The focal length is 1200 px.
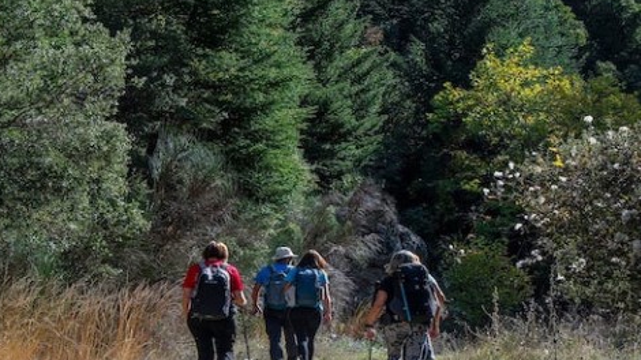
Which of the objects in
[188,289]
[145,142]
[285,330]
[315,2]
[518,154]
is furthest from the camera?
[518,154]

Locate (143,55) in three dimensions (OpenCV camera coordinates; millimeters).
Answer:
(-3522, -2489, 23936)

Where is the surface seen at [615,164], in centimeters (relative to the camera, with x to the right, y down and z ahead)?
(208, -11, 854)

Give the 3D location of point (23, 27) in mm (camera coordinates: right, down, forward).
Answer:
(-4122, -2113, 16639)

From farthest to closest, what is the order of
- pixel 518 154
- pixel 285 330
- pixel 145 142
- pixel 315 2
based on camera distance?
pixel 518 154 > pixel 315 2 > pixel 145 142 > pixel 285 330

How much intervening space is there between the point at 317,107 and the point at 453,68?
17038mm

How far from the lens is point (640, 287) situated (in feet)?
27.2

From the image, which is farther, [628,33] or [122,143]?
[628,33]

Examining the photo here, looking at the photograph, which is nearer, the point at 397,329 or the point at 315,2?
the point at 397,329

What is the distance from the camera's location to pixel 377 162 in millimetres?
49443

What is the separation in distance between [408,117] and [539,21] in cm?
806

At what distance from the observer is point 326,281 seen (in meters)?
15.7

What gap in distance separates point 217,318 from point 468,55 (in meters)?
41.1

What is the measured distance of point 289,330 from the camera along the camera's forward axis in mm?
16060

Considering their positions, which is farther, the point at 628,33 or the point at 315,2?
the point at 628,33

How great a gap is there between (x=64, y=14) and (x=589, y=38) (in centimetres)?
5617

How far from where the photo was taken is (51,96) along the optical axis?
1645 cm

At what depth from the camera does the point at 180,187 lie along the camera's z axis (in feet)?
75.7

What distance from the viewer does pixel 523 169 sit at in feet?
32.0

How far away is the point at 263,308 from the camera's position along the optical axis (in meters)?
16.4

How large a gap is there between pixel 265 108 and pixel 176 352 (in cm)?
1166

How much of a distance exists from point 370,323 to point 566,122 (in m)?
35.7

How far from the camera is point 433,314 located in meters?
12.4
